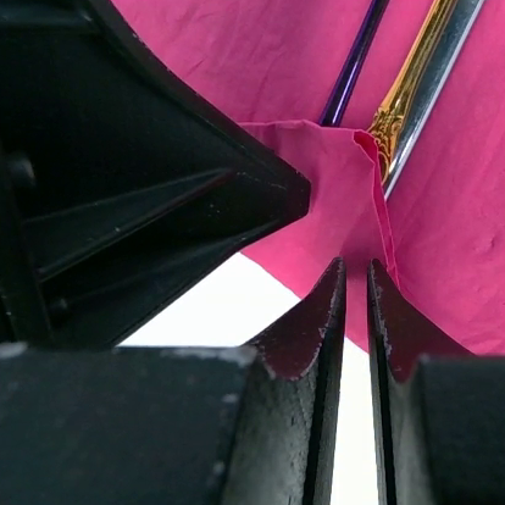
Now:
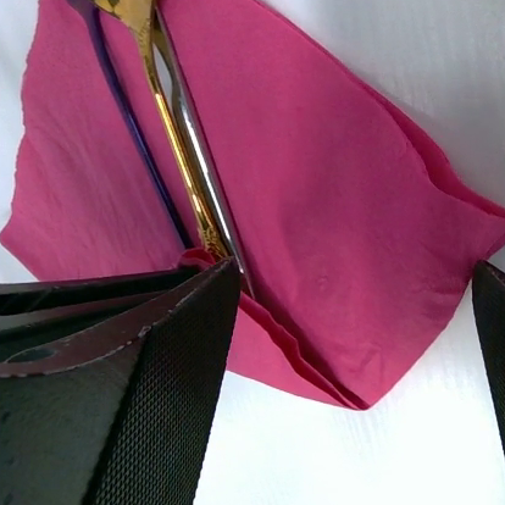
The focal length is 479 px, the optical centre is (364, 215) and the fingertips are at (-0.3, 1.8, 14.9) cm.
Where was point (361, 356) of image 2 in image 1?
[469, 334]
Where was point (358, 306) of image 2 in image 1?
out of view
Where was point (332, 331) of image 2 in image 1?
[450, 294]
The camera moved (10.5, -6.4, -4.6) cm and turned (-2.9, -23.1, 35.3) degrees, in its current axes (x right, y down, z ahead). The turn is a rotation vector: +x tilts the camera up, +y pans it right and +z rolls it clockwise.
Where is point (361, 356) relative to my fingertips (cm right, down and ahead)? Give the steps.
In image 1: (469, 334)
Lens distortion: small
Without the rotation = (469, 334) rotated by (2.9, 23.1, -35.3) degrees = (748, 167)
Parallax in x = 748 − 361 = 387 px
Pixels from centre = 748 − 364 = 384 px
Depth = (focal length × move right − pixels from centre × move ahead) ÷ parallax = (479 × 10.5 − 384 × (-4.6)) ÷ 387 = (5029.5 − (-1766.4)) ÷ 387 = 6795.9 ÷ 387 = 17.6 cm
Right of the camera = (x − centre x) × depth ÷ focal length = (361 − 364) × 17.6 ÷ 479 = -0.1 cm
Down from the camera = (y − centre y) × depth ÷ focal length = (356 − 215) × 17.6 ÷ 479 = 5.2 cm
From the fingertips = (right, down, depth) − fingertips = (-0.1, 5.2, 17.6) − (-0.3, 1.8, 14.9) = (0.2, 3.4, 2.7) cm
Between the fingers? no
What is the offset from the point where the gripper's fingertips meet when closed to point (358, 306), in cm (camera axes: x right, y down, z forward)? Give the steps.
In image 1: out of view, so can't triangulate
Estimated depth ≈ 17.6 cm
Right of the camera = (x − centre x) × depth ÷ focal length = (358 − 364) × 17.6 ÷ 479 = -0.2 cm
Down from the camera = (y − centre y) × depth ÷ focal length = (306 − 215) × 17.6 ÷ 479 = 3.3 cm
From the fingertips = (right, down, depth) − fingertips = (-0.2, 3.3, 17.6) − (-0.3, 1.8, 14.9) = (0.1, 1.5, 2.7) cm
Between the fingers? no
